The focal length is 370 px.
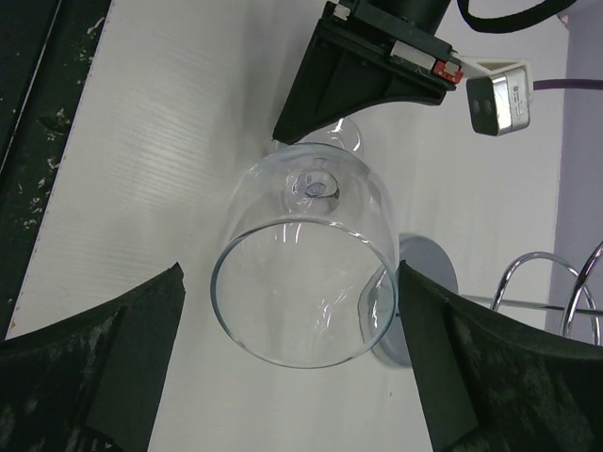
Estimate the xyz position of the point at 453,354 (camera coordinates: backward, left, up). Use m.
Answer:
(-0.092, -0.037, -0.032)

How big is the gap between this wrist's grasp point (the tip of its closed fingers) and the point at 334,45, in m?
0.17

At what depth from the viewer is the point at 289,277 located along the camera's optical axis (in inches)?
5.87

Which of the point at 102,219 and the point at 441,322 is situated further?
the point at 102,219

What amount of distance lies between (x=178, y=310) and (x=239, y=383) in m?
0.19

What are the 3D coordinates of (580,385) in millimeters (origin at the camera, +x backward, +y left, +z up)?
(-50, -38, -22)

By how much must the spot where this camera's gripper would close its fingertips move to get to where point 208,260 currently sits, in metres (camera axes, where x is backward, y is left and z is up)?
(-0.145, 0.070, -0.006)

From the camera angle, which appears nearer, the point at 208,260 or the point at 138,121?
the point at 138,121

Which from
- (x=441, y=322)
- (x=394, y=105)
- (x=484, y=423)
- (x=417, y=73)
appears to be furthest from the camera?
(x=394, y=105)

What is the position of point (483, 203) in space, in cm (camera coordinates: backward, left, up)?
(-51.3, -25.1, 3.4)

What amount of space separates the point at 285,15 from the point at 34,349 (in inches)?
13.72

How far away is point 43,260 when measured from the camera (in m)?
0.23

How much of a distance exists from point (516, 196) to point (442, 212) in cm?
19.0

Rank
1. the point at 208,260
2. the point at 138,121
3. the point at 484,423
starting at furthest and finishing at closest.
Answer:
the point at 208,260, the point at 138,121, the point at 484,423

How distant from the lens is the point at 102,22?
256 millimetres

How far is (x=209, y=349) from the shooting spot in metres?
0.29

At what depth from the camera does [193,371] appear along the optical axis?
0.933ft

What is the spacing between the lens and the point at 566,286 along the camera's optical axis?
2.024 ft

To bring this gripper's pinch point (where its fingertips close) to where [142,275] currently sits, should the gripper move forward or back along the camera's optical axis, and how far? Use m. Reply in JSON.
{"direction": "forward", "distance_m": 0.117}

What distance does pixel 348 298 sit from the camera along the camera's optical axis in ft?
0.47

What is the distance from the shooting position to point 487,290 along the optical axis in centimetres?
51.4

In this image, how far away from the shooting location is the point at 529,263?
0.58 m

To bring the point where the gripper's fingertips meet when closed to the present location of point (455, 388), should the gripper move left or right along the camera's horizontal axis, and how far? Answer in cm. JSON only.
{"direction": "right", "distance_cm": 4.4}

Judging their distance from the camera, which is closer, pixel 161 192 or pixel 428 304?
pixel 428 304

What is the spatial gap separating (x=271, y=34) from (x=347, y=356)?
30.1 cm

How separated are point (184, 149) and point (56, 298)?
0.445 feet

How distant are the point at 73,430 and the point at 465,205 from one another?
494mm
